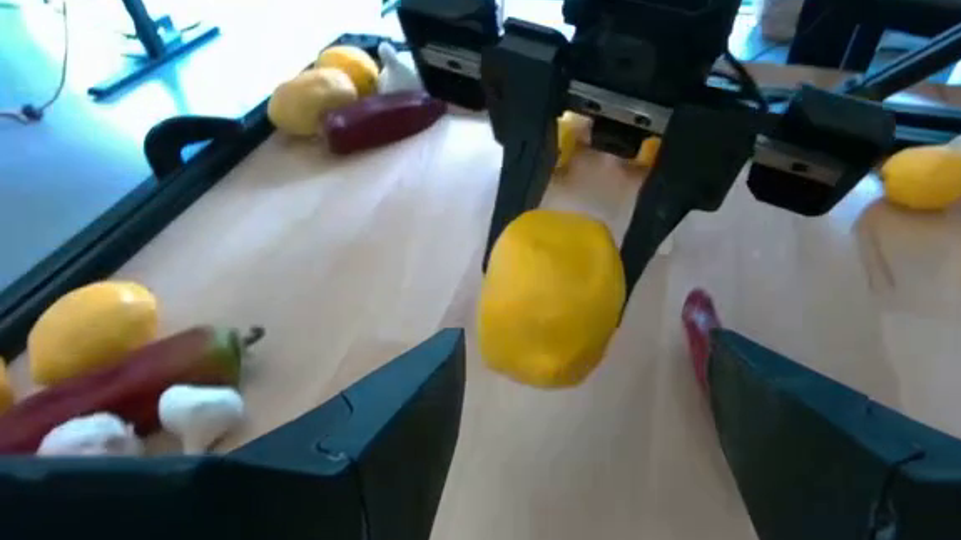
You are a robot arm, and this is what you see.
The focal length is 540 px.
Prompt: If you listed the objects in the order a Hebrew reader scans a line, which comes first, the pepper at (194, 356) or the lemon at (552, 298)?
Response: The lemon.

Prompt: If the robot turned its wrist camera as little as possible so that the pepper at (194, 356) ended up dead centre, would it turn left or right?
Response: Left.

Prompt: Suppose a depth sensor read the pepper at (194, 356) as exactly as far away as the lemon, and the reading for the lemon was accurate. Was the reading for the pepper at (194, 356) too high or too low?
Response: Too low.

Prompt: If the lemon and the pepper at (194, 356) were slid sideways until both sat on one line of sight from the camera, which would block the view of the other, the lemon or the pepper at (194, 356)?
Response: The lemon.

